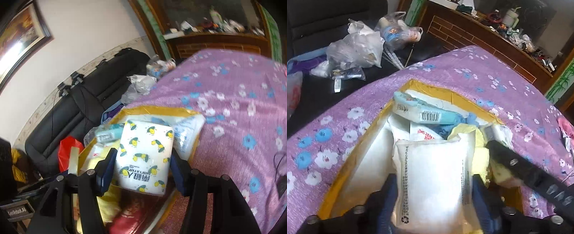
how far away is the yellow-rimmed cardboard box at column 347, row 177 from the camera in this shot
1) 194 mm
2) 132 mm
2) 132 mm
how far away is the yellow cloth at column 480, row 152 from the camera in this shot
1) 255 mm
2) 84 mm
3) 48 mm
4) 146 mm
4) 146 mm
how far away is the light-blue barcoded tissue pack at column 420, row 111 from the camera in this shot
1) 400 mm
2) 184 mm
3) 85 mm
2) 184 mm
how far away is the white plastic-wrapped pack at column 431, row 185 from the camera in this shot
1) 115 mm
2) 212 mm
1) 115 mm
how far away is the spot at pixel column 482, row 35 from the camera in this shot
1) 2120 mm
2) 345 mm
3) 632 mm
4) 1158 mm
4) 1158 mm
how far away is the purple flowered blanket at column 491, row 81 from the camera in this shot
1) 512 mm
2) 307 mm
1) 512 mm
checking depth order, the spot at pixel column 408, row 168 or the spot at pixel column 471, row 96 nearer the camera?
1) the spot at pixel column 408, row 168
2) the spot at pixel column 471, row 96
1) the spot at pixel column 408, row 168
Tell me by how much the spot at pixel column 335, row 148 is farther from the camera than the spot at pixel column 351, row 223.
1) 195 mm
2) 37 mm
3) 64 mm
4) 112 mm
4) 112 mm
